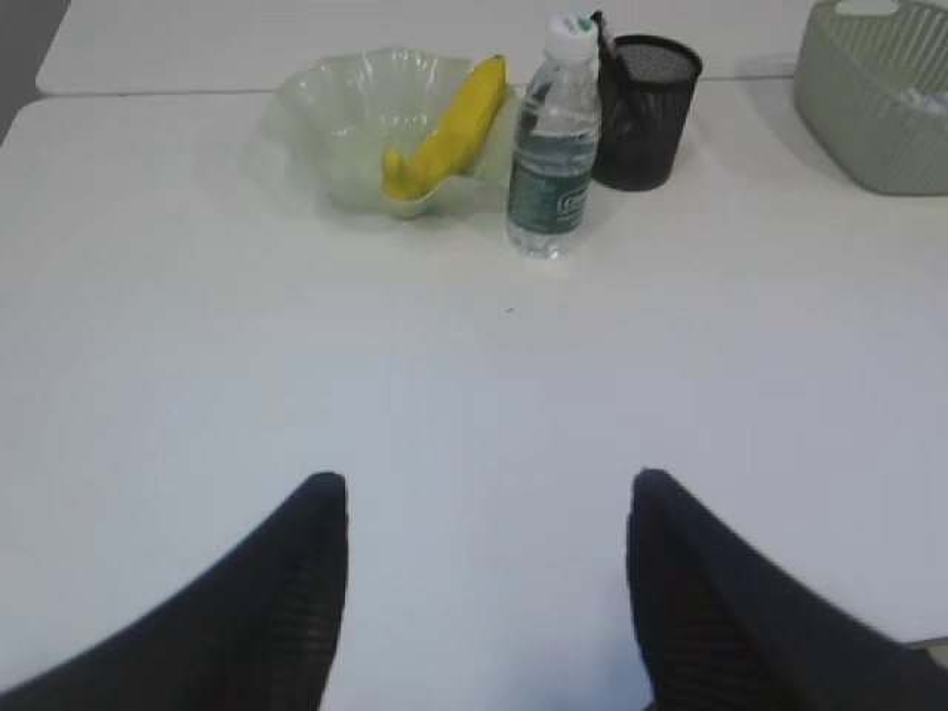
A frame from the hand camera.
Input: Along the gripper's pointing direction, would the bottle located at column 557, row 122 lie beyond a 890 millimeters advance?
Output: no
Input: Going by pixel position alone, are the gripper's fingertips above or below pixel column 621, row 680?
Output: In the photo, the gripper's fingertips are above pixel column 621, row 680.
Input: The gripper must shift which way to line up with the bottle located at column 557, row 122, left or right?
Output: For the bottle located at column 557, row 122, it's right.
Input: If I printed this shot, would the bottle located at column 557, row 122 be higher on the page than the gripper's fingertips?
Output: Yes.
